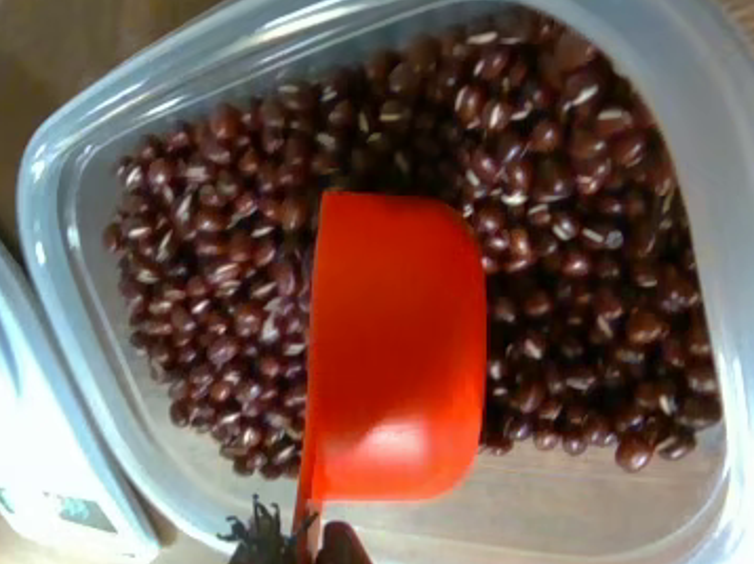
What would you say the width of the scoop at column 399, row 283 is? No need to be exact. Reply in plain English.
The scoop at column 399, row 283 is approximately 30 millimeters in width.
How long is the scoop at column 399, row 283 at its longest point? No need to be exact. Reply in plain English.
The real-world length of the scoop at column 399, row 283 comes to approximately 54 millimeters.
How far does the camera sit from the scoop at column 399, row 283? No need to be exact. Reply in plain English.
The camera's distance to the scoop at column 399, row 283 comes out to 115 millimeters.
